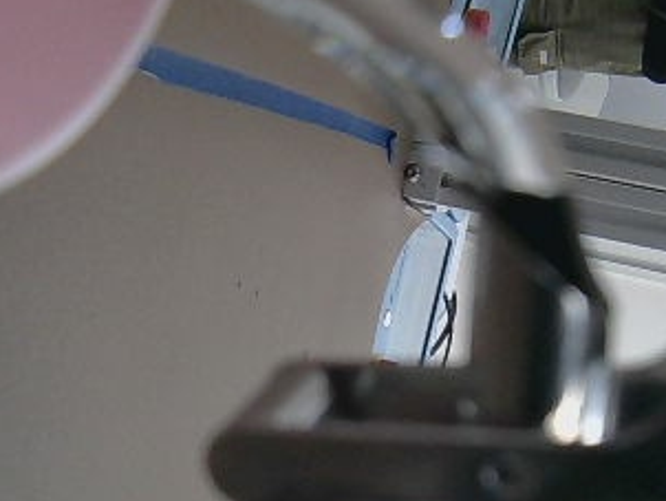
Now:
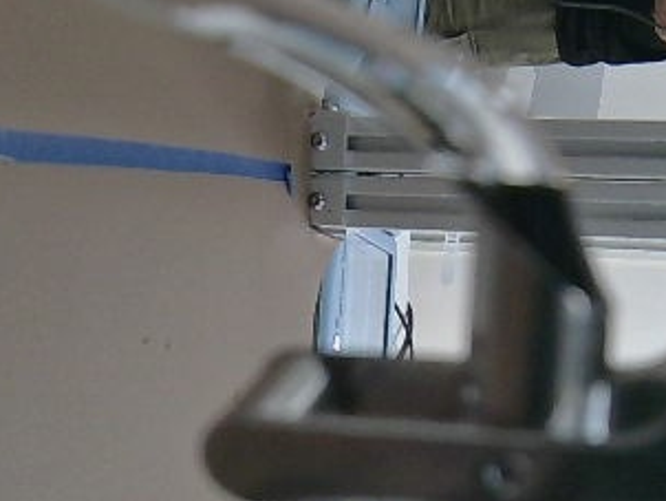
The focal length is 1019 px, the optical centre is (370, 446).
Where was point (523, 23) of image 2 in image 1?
[613, 29]
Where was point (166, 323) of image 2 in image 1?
[259, 269]
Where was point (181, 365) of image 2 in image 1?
[264, 314]
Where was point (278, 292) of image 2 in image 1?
[360, 257]
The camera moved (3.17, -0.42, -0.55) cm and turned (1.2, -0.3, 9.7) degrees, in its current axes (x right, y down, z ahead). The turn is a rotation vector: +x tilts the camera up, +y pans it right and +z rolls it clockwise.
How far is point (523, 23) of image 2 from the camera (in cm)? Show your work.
In image 1: (613, 29)
Lens distortion: small
Without the rotation = (613, 29) rotated by (-1.2, 0.3, -9.7) degrees = (545, 18)
Shift in x = 545 - 523 = 22 px
Pixels from centre = 545 - 370 = 175 px
Depth = (focal length × move right - pixels from centre × move ahead) / shift = (1019 × 3.17 - 175 × (-0.55)) / 22 = (3230.23 - (-96.25)) / 22 = 3326.48 / 22 = 151.2 cm
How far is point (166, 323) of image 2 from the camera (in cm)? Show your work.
In image 1: (259, 269)
Lens distortion: small
Without the rotation = (259, 269) rotated by (-1.2, 0.3, -9.7) degrees = (238, 312)
Shift in x = 238 - 166 = 72 px
Pixels from centre = 238 - 370 = -132 px
Depth = (focal length × move right - pixels from centre × move ahead) / shift = (1019 × 3.17 - (-132) × (-0.55)) / 72 = (3230.23 - 72.6) / 72 = 3157.63 / 72 = 43.9 cm
